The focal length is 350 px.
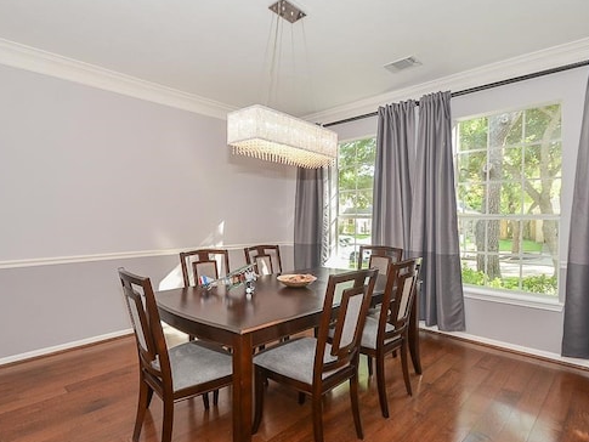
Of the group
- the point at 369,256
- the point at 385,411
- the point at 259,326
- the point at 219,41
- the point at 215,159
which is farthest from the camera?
the point at 215,159

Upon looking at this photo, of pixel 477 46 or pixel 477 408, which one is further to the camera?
pixel 477 46

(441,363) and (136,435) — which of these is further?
(441,363)

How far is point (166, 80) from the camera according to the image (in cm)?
364

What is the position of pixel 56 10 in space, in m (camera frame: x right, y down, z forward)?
(-1.70, -1.50, 2.39)

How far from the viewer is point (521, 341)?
334 cm

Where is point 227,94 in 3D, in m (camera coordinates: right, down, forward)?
(-0.79, -1.49, 4.06)

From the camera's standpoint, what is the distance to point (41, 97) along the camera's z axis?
3.02m

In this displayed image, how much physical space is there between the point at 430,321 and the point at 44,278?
3.80 meters

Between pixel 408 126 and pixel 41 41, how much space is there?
3582mm

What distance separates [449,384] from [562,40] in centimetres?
293

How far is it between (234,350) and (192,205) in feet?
9.31

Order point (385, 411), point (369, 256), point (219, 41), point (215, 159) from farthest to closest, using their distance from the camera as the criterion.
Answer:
1. point (215, 159)
2. point (369, 256)
3. point (219, 41)
4. point (385, 411)

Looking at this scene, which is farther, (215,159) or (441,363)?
(215,159)

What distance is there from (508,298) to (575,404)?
1.06m

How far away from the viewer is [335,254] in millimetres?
4922

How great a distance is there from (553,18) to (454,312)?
2610 millimetres

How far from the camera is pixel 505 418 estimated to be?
2.30m

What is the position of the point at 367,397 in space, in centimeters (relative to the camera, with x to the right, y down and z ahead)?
(52, 127, 253)

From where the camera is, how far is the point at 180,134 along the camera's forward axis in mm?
4062

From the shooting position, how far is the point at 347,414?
230 centimetres

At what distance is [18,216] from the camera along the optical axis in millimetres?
2907

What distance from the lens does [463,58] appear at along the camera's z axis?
330 centimetres
